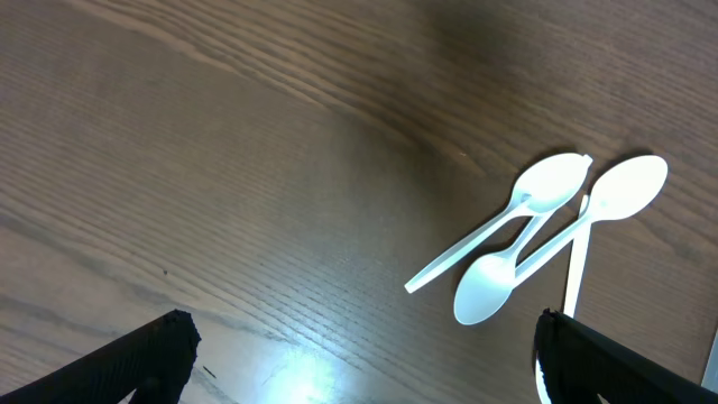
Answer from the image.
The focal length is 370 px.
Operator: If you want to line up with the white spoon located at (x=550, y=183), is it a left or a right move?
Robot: right
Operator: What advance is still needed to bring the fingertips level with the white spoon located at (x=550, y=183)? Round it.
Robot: 19 cm
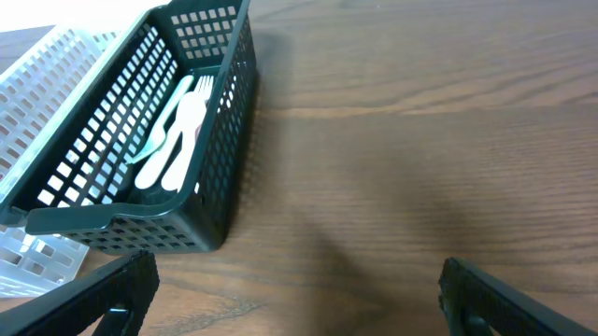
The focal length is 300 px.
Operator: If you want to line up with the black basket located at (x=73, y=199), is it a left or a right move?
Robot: left
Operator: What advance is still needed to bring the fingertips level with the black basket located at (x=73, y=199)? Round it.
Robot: 13 cm
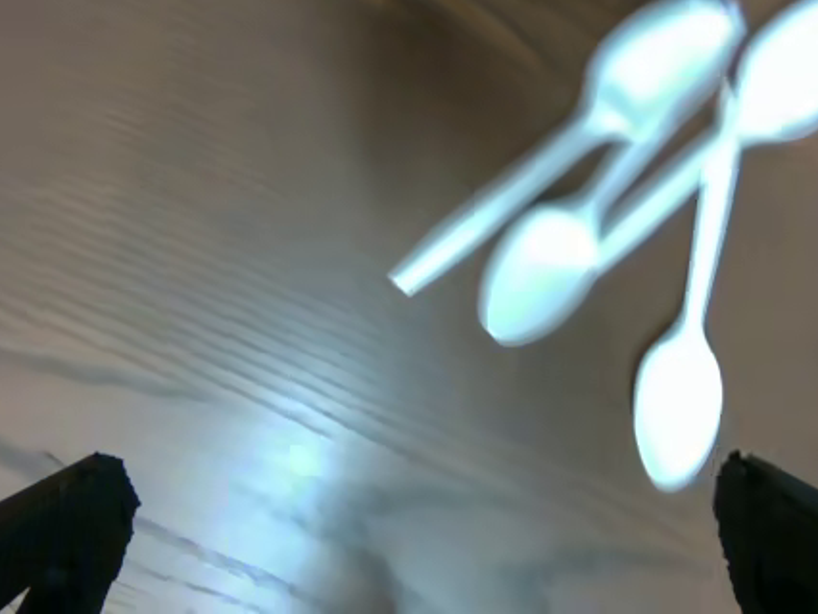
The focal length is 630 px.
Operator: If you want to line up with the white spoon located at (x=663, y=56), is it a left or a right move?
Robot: right
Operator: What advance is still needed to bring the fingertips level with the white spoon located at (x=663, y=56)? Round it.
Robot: 20 cm
